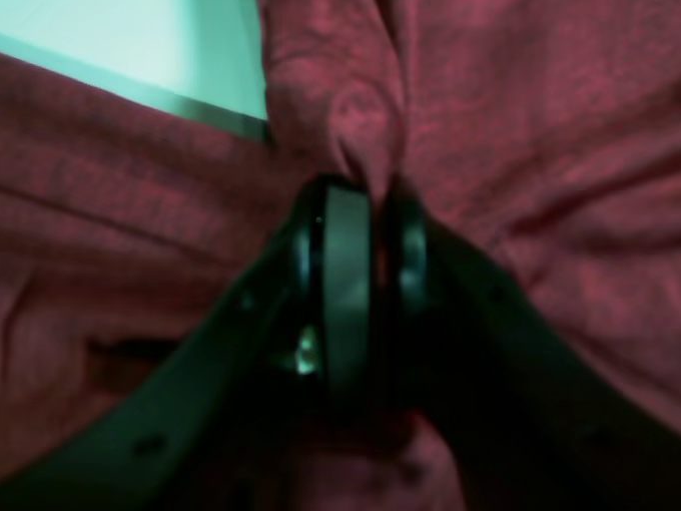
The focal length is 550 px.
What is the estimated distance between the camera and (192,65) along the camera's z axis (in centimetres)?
13.4

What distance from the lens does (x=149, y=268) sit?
0.415ft

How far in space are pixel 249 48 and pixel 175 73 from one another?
0.062ft

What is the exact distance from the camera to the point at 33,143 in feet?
0.419

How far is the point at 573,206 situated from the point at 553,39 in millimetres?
39

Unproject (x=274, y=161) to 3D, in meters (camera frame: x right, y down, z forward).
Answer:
(-0.014, -0.021, 0.123)

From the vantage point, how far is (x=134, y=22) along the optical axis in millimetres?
136

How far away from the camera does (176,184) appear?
0.127 meters

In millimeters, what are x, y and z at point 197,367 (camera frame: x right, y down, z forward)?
(-17, 14, 69)

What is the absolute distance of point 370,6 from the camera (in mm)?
119

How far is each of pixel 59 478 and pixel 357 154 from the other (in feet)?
0.242

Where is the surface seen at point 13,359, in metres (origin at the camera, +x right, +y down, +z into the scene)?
(-0.072, 0.023, 0.127)

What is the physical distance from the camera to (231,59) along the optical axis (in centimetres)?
13.5

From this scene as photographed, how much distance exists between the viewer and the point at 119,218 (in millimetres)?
126

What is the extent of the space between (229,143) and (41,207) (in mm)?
45

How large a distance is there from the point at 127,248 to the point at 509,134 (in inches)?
3.54

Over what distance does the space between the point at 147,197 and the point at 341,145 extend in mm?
48

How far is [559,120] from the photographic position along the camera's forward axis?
121 mm
